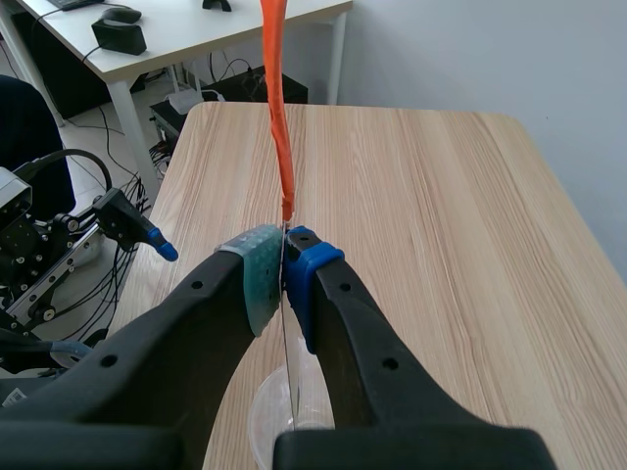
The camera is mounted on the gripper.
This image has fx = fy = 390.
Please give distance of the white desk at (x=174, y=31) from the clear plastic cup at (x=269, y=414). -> That's roughly 87.1 cm.
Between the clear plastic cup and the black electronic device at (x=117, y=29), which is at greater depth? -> The black electronic device lies farther out.
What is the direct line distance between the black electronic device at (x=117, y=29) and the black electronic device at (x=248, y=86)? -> That's roughly 50.0 cm.
